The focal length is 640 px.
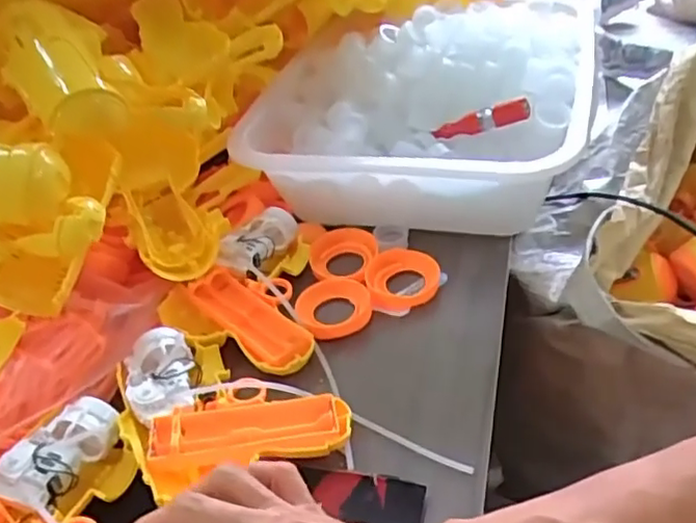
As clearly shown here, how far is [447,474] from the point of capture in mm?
373

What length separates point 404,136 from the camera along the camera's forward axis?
21.87 inches

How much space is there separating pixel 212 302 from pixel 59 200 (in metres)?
0.124

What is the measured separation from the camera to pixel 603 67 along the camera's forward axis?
7.717ft

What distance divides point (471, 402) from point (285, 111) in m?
0.321

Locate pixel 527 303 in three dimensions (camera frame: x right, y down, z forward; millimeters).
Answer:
(153, 36, 536)

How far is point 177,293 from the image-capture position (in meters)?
0.491

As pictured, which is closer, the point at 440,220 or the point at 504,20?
the point at 440,220

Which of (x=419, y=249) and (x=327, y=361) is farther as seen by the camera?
(x=419, y=249)

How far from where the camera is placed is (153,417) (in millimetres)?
397

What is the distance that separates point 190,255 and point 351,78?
0.234 metres

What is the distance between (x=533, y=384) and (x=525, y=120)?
9.06 inches

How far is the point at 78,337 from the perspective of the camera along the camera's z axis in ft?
1.456

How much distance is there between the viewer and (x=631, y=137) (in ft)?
2.346

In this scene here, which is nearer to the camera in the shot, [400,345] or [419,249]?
[400,345]

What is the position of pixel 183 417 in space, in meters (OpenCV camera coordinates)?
(-0.099, 0.095, 0.397)

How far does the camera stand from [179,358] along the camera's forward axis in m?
0.430

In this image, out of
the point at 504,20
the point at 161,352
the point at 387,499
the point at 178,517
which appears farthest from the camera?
the point at 504,20

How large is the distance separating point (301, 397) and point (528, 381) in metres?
0.244

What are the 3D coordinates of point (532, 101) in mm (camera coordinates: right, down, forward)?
(155, -134, 530)

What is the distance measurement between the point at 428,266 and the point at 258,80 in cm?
26.7

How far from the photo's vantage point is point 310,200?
574mm

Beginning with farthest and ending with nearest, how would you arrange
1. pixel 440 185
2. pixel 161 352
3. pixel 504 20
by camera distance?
pixel 504 20 > pixel 440 185 > pixel 161 352
